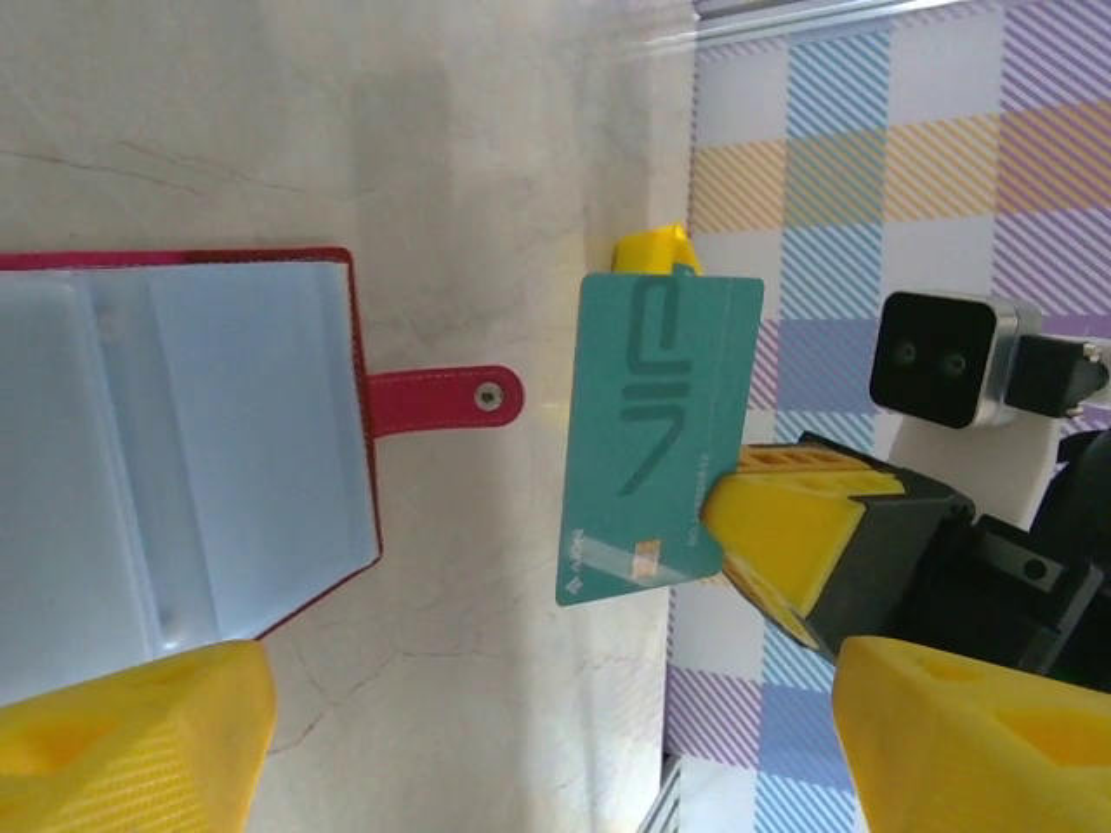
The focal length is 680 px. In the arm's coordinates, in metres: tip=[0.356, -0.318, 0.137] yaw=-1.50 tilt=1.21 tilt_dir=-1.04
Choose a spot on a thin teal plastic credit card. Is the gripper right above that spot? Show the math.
Thin teal plastic credit card: at (657, 432)
Going straight down, the gripper lands at: (64, 596)
Gap right in the picture ≈ 0.085 m
Gap up in the picture ≈ 0.029 m
Picture right, in the arm's axes = (cos(yaw), sin(yaw)) = (cos(-1.50), sin(-1.50)) = (0.071, -0.997)
Picture up, in the arm's axes = (-sin(yaw), cos(yaw)) = (0.997, 0.071)
Move = gap right × picture right + gap up × picture up = 0.085 × (0.071, -0.997) + 0.029 × (0.997, 0.071) = (0.035, -0.083) m
Goal = tip + move = (0.356, -0.318) + (0.035, -0.083) = (0.391, -0.401) m
Length of the move = √(0.035² + (-0.083)²) = 0.090 m
Lined up (within 0.02 m)? 0.090 ≥ 0.02, so no
